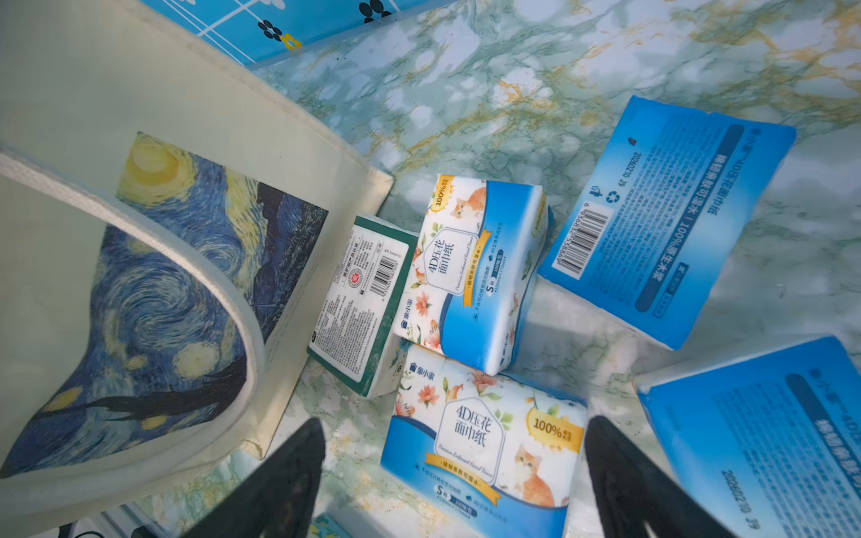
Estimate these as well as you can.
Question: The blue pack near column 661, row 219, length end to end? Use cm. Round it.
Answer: Roughly 13 centimeters at its longest.

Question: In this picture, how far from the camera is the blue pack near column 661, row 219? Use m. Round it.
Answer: Close to 0.18 meters.

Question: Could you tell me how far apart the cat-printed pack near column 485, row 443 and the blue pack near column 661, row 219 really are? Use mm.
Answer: 170 millimeters or so.

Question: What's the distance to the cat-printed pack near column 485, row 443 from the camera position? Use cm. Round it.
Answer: Its depth is about 20 centimeters.

